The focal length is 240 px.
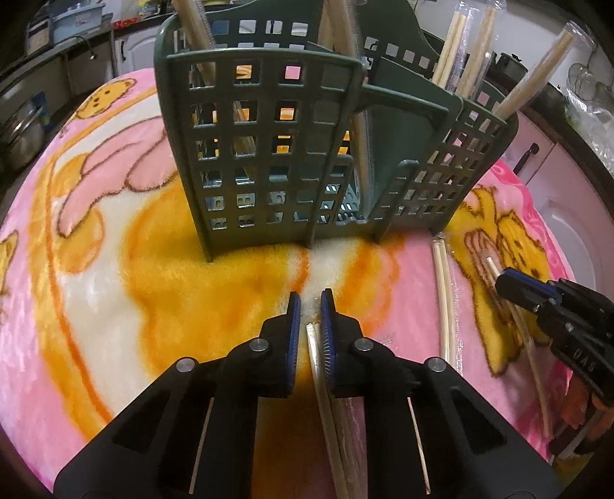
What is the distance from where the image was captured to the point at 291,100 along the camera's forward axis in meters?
0.068

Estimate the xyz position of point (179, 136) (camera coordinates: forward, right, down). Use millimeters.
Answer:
(66, -43, -37)

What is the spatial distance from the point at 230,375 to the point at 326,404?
0.190ft

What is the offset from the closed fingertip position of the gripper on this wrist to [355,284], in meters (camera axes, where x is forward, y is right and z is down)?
(0.004, 0.029, -0.012)

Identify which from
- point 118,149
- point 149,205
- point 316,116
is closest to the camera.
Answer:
point 316,116

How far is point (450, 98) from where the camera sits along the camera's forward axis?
0.245ft

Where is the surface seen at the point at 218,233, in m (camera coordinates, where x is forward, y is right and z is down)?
(0.117, -0.045, -0.006)

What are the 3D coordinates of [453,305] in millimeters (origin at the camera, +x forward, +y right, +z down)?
(135, 100, 42)

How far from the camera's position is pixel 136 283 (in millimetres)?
109

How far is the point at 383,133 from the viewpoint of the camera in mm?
123

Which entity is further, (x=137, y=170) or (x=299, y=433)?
(x=137, y=170)

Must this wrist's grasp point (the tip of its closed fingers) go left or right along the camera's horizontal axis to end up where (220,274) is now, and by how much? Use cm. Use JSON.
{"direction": "left", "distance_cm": 4.7}

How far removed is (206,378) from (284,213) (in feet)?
0.274

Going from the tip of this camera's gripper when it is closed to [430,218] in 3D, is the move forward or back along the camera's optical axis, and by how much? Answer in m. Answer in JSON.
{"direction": "forward", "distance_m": 0.025}

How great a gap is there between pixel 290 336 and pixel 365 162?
0.090m

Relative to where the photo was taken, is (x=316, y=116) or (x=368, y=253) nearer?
(x=316, y=116)

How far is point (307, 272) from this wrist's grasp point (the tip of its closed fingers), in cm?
1.9

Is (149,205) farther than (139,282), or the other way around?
(149,205)

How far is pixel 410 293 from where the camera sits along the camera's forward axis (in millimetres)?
137

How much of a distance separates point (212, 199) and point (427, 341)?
140 mm

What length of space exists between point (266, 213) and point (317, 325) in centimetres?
6.2

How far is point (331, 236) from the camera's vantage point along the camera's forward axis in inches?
5.77

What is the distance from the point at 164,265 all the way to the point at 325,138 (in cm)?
10.9

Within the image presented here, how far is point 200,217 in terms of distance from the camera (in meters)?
0.102

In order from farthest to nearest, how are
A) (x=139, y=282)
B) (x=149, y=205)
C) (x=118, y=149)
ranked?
(x=118, y=149) > (x=149, y=205) > (x=139, y=282)

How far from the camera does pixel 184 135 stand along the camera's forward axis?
6.7 centimetres

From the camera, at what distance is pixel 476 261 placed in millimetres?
164
